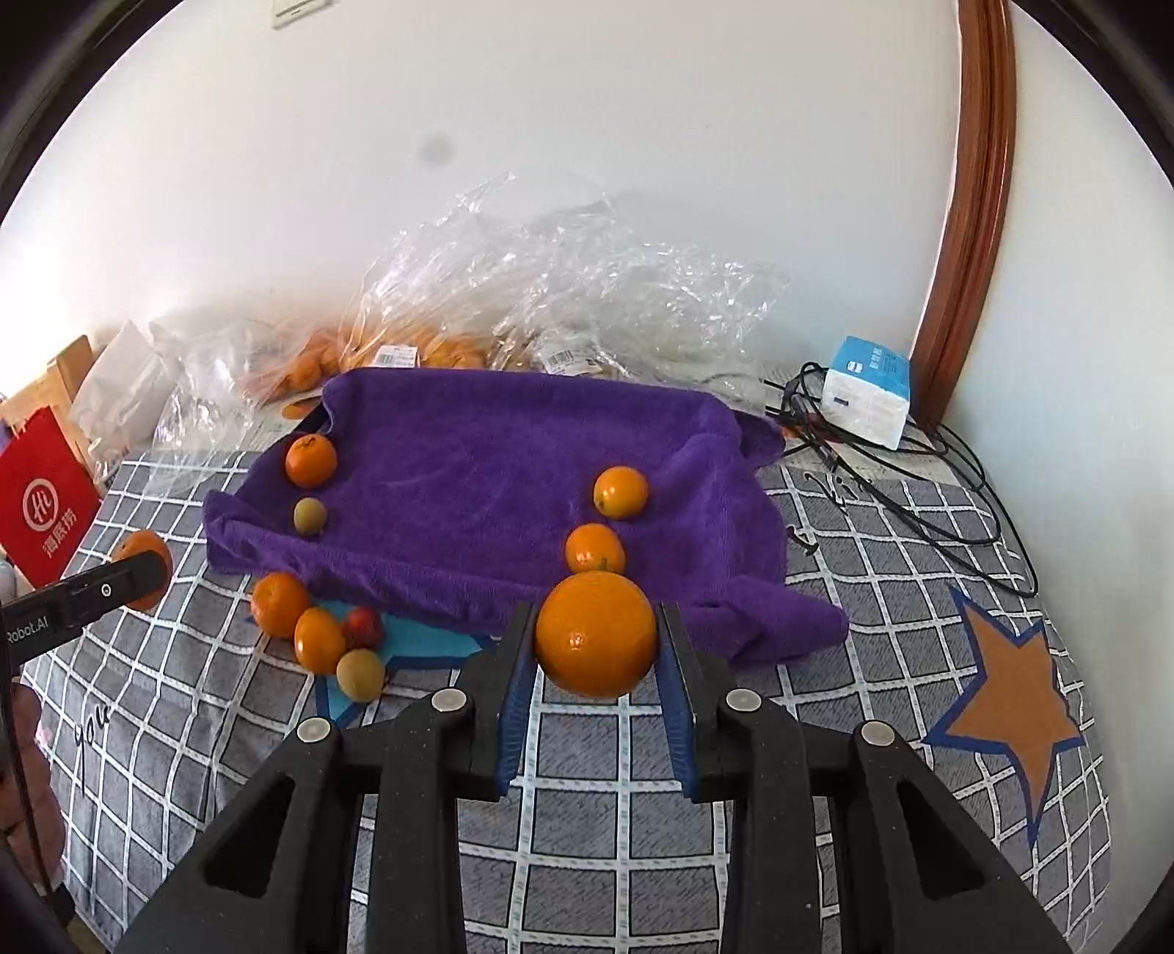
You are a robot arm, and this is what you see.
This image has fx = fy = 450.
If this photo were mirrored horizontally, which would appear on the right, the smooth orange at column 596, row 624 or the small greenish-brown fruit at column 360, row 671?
the small greenish-brown fruit

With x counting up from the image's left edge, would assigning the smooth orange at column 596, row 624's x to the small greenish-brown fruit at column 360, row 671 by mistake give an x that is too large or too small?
too large

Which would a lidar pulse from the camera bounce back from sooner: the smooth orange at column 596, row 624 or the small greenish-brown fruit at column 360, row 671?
the smooth orange

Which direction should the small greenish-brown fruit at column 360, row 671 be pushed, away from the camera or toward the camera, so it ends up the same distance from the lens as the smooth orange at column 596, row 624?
toward the camera

